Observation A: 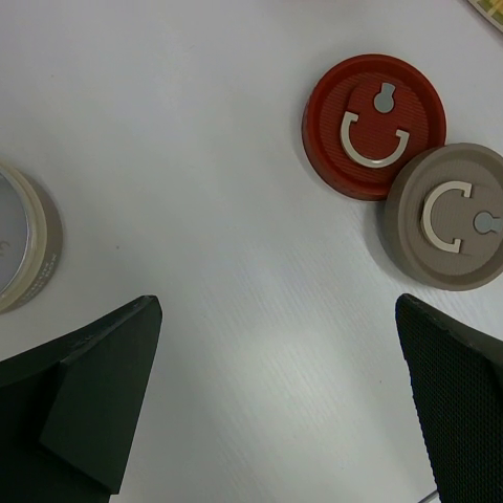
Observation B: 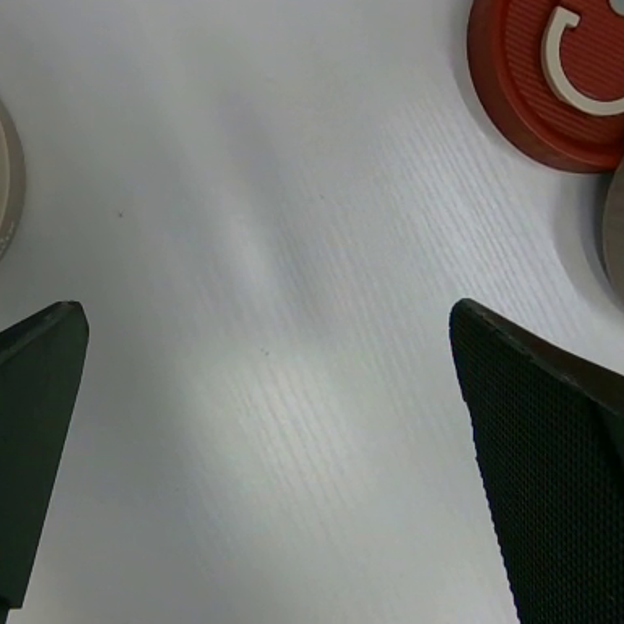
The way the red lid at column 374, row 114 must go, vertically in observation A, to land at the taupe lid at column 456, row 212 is down.
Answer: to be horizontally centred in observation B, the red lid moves left.
